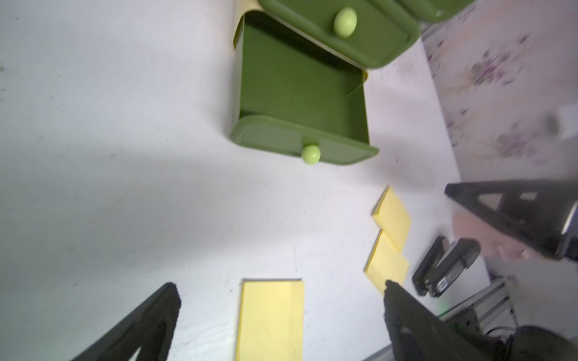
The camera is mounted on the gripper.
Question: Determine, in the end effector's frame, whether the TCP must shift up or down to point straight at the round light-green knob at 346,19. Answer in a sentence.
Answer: To aim directly at the round light-green knob at 346,19, the end effector must shift, in its own frame, up.

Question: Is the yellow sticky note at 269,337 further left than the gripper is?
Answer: yes

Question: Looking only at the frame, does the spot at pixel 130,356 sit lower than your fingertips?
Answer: Yes.

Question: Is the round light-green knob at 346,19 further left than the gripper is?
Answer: no

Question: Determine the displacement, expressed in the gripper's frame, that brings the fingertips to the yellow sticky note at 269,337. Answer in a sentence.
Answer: Measured from the fingertips in the end effector's frame, the yellow sticky note at 269,337 lies 1.7 cm left, 15.0 cm down and 5.7 cm forward.

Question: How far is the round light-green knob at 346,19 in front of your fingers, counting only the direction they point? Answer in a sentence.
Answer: The round light-green knob at 346,19 lies ahead of the gripper tips, along the gripper axis, by 19.2 cm.

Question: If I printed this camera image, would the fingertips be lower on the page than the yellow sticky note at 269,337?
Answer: No.

